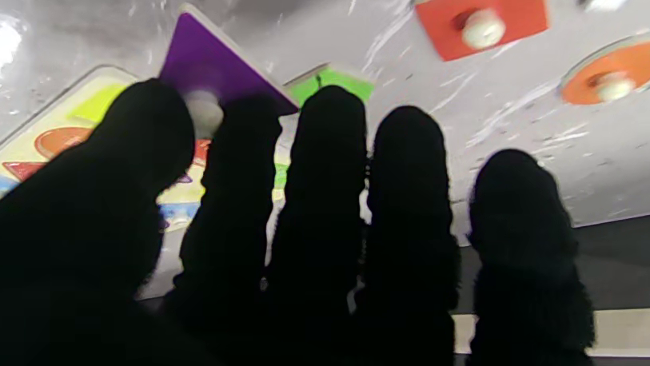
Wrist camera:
Operator: So how far away from us is the red square at x=479, y=1 in this picture?
Robot: 16.6 cm
Operator: So how far away from us is the surface at x=589, y=117 in this picture?
Robot: 26.5 cm
Operator: So how far away from us is the surface at x=111, y=61 in this picture?
Robot: 17.8 cm
Operator: So how far away from us is the surface at x=78, y=121 in this picture?
Robot: 21.7 cm
Operator: So how far away from us is the surface at x=475, y=26 in this picture?
Robot: 17.2 cm
Operator: So how far away from us is the surface at x=55, y=117 in this picture?
Robot: 21.2 cm
